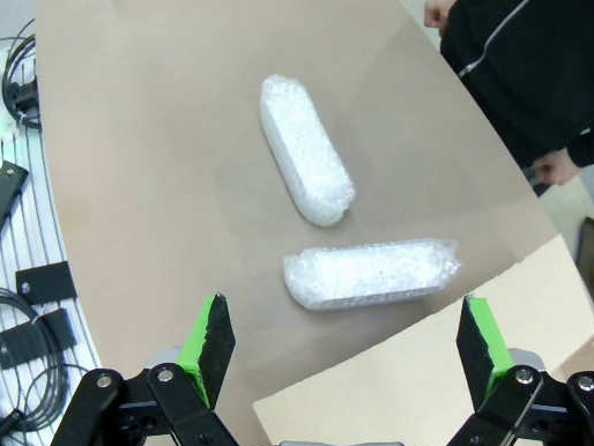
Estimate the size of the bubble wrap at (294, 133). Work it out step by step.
Actual size ≈ 18.0 cm
Edge pixels: (267, 79), (337, 221)
Size in pixels = sqrt((337 - 267)^2 + (221 - 79)^2) = 158 px
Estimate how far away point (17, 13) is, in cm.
164.2
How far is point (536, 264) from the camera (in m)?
0.37
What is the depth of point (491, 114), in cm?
65.8
